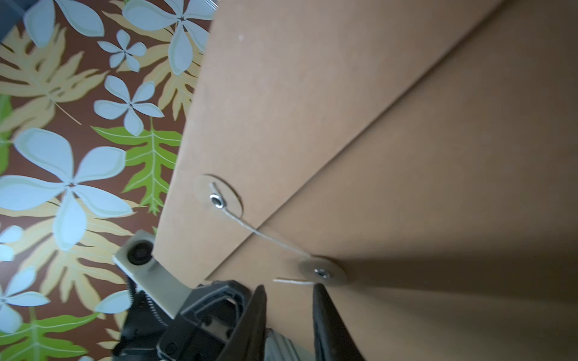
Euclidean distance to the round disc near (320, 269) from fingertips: 1.9cm
